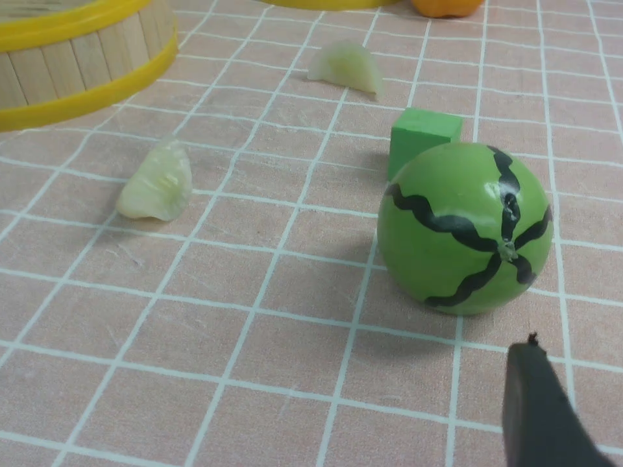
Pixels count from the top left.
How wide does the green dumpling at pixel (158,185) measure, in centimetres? The green dumpling at pixel (158,185) is roughly 3.3 centimetres across.
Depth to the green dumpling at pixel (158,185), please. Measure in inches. The camera sees the green dumpling at pixel (158,185) at a depth of 12.6 inches.
